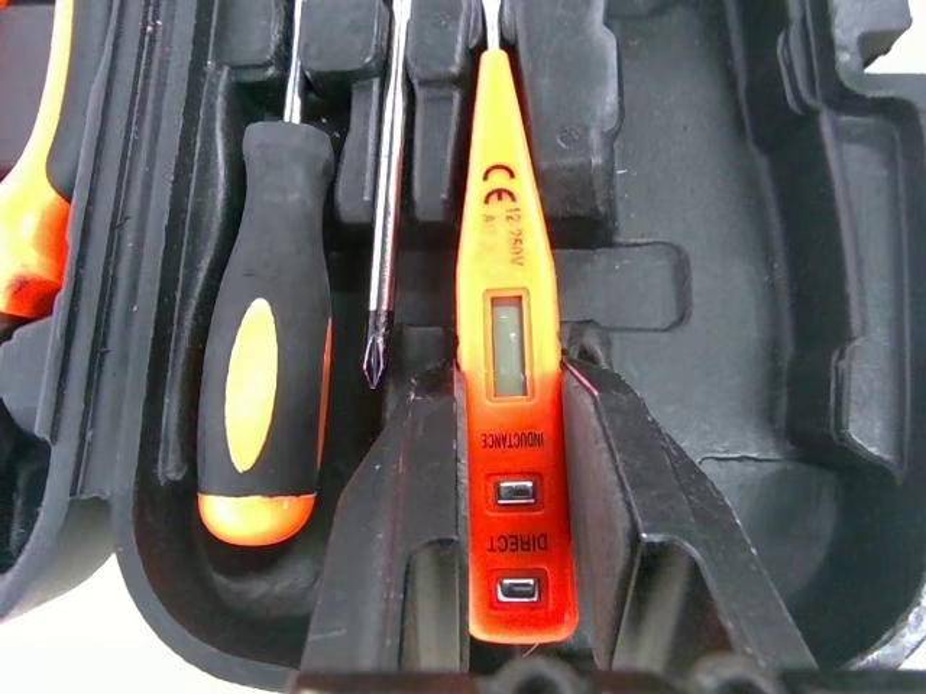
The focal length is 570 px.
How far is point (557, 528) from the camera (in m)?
0.086
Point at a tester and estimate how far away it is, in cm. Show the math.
Pixel: (507, 349)
Endpoints: (457, 324), (557, 320)
Size in pixels = √((557 - 457)² + (324 - 320)²) = 100 px
Physical size ≈ 1.6 cm
Depth = focal length × physical size / size in pixels = 570 × 1.6 / 100 = 9.1 cm
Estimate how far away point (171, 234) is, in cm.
10.8
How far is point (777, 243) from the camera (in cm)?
11.4
